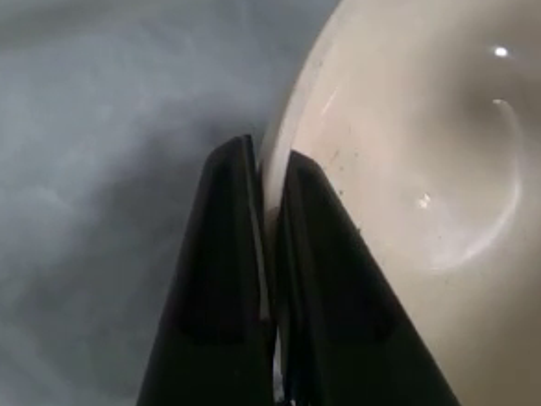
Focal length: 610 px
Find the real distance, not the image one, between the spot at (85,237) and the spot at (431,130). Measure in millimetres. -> 572 millimetres or so.
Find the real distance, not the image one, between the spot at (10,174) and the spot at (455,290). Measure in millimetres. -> 586 millimetres or so.
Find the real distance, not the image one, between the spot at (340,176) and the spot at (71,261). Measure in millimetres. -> 580 millimetres or so.
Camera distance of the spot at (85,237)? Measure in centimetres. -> Depth: 67 centimetres.
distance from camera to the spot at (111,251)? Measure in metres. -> Its depth is about 0.68 metres.
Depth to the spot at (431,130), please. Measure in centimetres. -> Estimated at 16 centimetres.
